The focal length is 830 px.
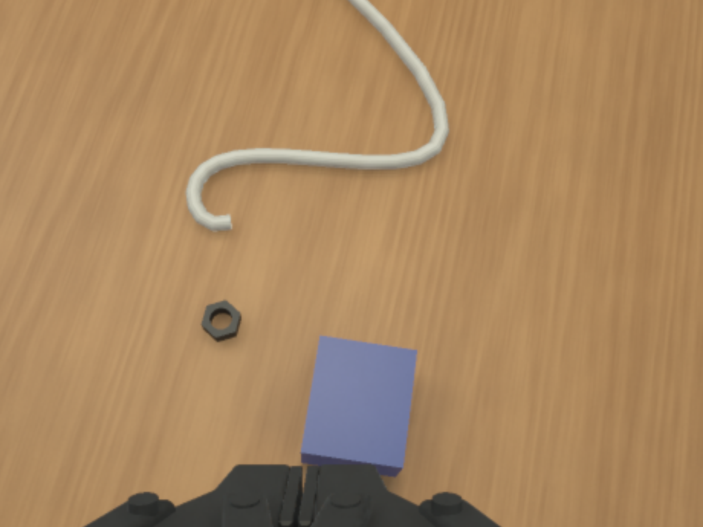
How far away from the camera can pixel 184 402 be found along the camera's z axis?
300 millimetres

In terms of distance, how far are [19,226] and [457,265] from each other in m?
0.170

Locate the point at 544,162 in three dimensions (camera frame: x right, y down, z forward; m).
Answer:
(0.080, -0.042, 0.344)

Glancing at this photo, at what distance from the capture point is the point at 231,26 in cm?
36.0

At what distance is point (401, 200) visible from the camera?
0.334 m

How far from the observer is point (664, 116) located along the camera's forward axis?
0.355m

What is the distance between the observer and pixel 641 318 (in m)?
0.321

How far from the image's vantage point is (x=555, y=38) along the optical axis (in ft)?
1.202

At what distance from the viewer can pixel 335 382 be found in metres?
0.281

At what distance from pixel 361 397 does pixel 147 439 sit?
0.079 m

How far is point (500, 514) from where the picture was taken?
0.292m

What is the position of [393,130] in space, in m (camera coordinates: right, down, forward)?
(0.017, -0.055, 0.345)

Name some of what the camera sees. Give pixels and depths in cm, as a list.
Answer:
- block [359, 405]: 27.8 cm
- nut [216, 310]: 30.8 cm
